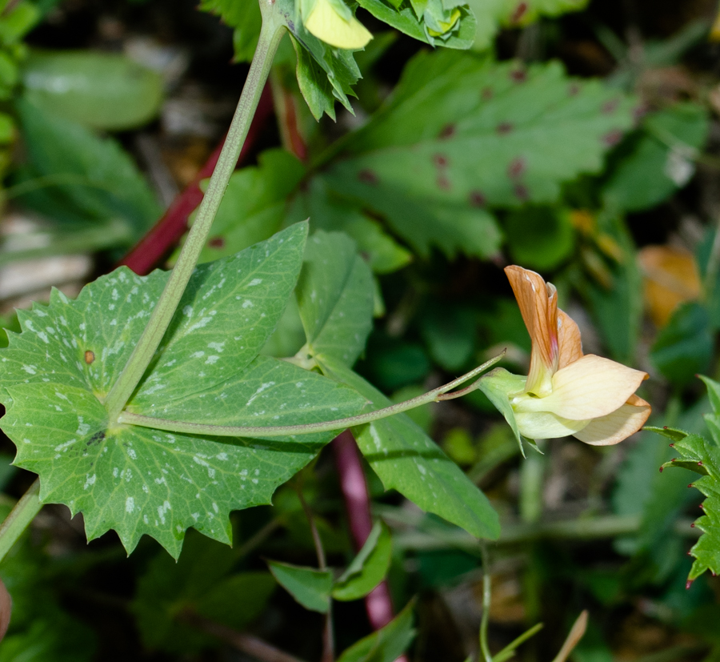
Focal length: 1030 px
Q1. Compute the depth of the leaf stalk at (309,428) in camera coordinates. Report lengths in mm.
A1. 116

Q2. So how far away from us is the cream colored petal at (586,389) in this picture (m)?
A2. 0.12

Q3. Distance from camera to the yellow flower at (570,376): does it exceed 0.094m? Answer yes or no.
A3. yes

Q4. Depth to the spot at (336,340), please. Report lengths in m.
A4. 0.14

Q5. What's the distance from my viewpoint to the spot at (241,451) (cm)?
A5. 13

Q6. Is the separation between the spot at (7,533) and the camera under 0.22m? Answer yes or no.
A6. yes

